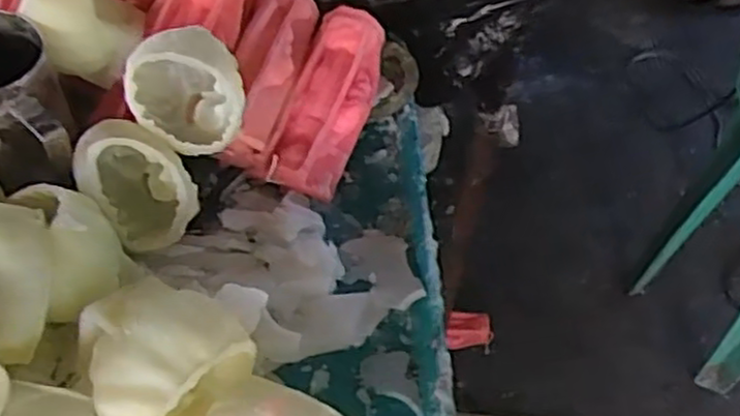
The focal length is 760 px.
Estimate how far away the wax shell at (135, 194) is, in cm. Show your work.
Endpoints: (90, 127), (180, 238)
True size ≈ 9.2 cm
Size in pixels = √((180 - 90)² + (238 - 127)²) = 143 px
Depth = focal length × true size / size in pixels = 760 × 9.2 / 143 = 48.9 cm
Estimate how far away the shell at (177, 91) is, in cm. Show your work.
Endpoints: (189, 25), (189, 156)
True size ≈ 8.5 cm
Size in pixels = 156 - 25 = 131 px
Depth = focal length × true size / size in pixels = 760 × 8.5 / 131 = 49.3 cm
